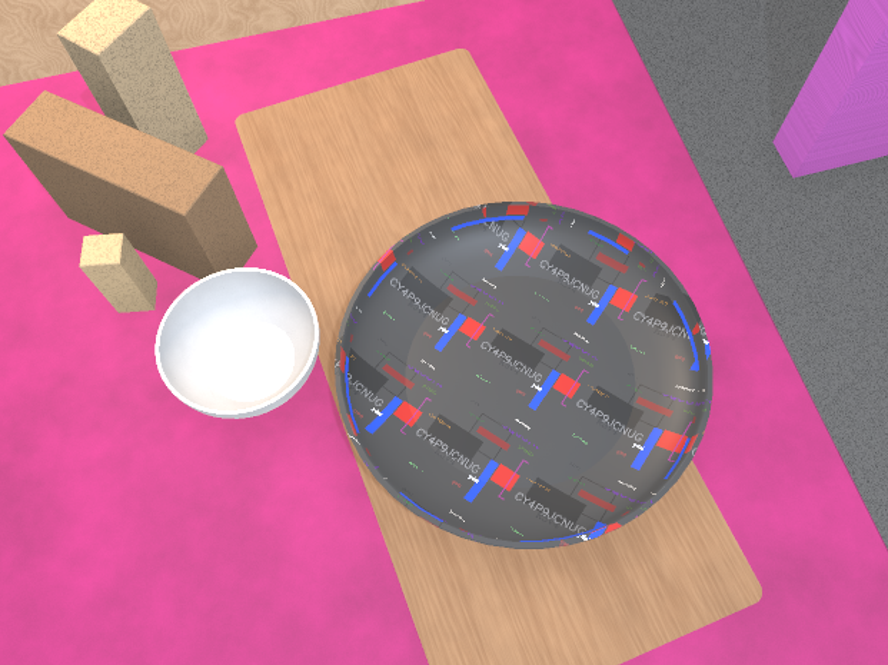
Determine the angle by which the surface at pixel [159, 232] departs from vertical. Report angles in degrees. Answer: 0
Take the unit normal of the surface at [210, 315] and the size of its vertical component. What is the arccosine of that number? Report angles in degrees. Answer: 51
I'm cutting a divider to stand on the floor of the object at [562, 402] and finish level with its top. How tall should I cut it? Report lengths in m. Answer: 0.031
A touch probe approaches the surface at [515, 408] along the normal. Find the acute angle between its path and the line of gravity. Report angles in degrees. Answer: 0
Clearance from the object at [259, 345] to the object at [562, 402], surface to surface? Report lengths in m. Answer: 0.012
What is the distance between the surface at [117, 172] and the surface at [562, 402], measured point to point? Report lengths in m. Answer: 0.334
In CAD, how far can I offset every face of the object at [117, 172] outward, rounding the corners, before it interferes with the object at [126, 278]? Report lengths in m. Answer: 0.016
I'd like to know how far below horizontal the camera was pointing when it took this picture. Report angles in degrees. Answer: 64
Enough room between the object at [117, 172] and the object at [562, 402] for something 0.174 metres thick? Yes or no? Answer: no
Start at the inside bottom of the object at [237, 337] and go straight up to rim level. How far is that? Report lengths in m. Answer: 0.037
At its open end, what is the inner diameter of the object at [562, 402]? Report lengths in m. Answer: 0.246
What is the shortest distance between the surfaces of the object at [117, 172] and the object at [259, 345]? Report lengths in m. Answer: 0.010
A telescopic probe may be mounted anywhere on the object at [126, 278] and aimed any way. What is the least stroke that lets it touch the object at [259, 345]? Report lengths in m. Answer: 0.034
